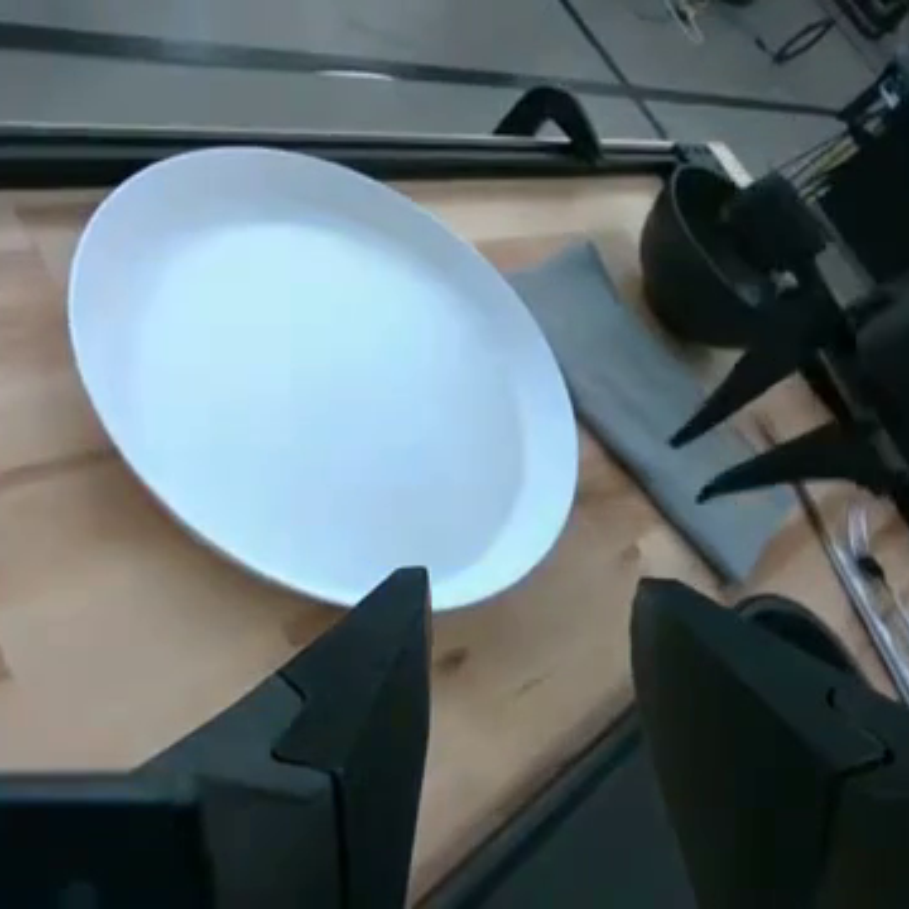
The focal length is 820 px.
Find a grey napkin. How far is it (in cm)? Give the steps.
Location: (635, 387)
Endpoints: (535, 267), (759, 551)
Span in pixels = √((759 - 535)² + (551 - 267)²) = 362 px
True span ≈ 23.7 cm
Depth = focal length · true span / span in pixels = 820 · 23.7 / 362 = 53.7 cm
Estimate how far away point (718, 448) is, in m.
0.559
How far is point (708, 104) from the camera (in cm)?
341.1
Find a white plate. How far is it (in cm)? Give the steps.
Location: (319, 369)
Endpoints: (94, 218), (550, 544)
Span in pixels = √((550 - 94)² + (544 - 218)²) = 561 px
True span ≈ 25.7 cm
Depth = focal length · true span / span in pixels = 820 · 25.7 / 561 = 37.6 cm
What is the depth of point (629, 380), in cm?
55.0
